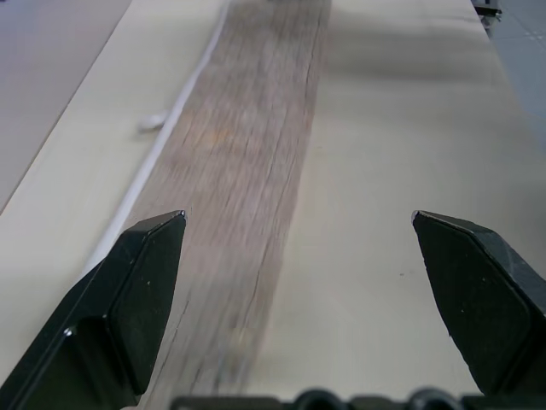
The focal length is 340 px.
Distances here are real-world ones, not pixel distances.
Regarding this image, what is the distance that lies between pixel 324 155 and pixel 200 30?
204 mm

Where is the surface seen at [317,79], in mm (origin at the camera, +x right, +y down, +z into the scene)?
(40, -109, 289)

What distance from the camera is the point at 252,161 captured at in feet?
0.777

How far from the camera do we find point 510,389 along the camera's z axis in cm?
6.6

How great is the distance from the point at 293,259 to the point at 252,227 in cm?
3.2

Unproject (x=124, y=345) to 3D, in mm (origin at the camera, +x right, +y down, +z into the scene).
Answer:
(-28, 26, 63)

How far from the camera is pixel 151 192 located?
22.1 cm

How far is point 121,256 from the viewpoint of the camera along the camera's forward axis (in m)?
0.070

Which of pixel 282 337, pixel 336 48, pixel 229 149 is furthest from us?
pixel 336 48

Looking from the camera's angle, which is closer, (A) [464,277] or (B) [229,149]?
(A) [464,277]

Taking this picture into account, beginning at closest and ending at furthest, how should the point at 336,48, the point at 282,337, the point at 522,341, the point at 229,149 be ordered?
1. the point at 522,341
2. the point at 282,337
3. the point at 229,149
4. the point at 336,48

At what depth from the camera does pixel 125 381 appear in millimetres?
69

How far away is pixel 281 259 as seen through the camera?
195mm

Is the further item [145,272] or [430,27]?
[430,27]

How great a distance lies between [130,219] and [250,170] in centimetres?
8.4

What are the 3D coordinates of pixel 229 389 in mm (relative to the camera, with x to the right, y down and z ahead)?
(-20, 86, 157)

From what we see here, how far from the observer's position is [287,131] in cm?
25.6

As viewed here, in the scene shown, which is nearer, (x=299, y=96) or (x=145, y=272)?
(x=145, y=272)

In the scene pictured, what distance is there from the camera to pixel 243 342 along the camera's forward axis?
16.9cm

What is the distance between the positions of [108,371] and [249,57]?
29.5cm

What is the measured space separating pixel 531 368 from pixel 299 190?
17.1 centimetres

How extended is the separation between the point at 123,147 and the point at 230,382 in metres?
0.181

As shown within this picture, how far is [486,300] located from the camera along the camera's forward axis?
0.071 meters
